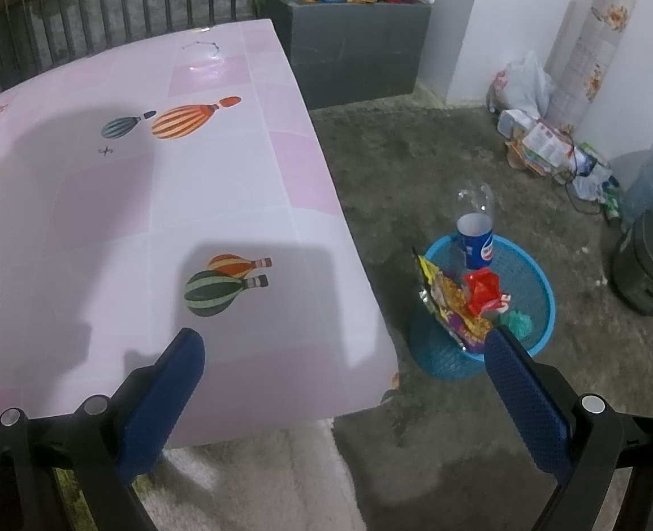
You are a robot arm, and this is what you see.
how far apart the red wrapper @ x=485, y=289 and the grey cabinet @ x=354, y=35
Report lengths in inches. Straight line: 37.1 inches.
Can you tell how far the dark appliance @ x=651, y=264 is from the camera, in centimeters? Around 63.8 centimeters.
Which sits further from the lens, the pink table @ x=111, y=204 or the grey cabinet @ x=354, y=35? The grey cabinet is the farther one.
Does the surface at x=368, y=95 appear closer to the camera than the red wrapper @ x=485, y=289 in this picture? no
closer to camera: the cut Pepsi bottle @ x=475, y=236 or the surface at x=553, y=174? The cut Pepsi bottle @ x=475, y=236.
